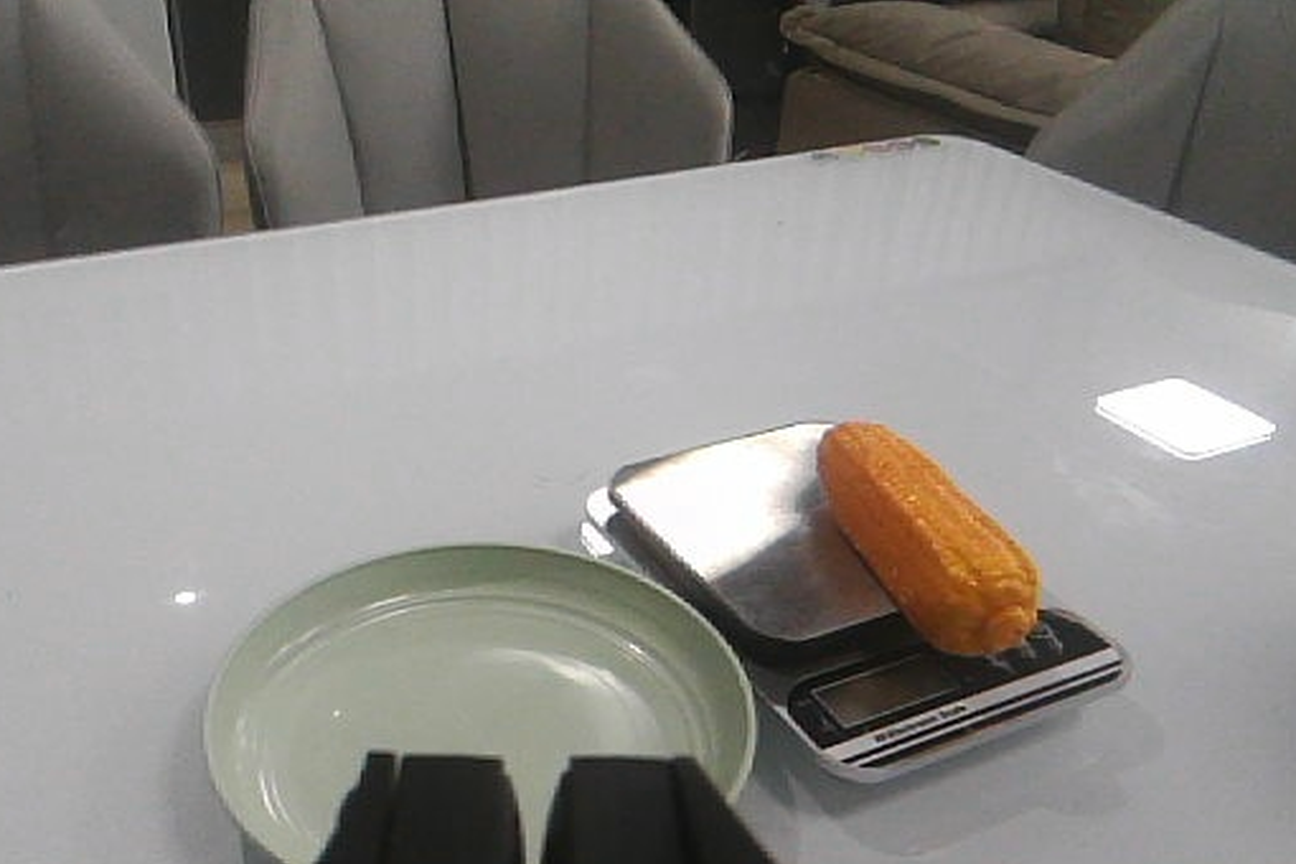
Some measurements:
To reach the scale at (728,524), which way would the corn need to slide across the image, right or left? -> left
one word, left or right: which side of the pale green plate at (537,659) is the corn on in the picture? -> right
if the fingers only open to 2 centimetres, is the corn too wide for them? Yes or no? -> yes
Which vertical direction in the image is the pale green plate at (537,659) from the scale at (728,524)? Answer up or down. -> down
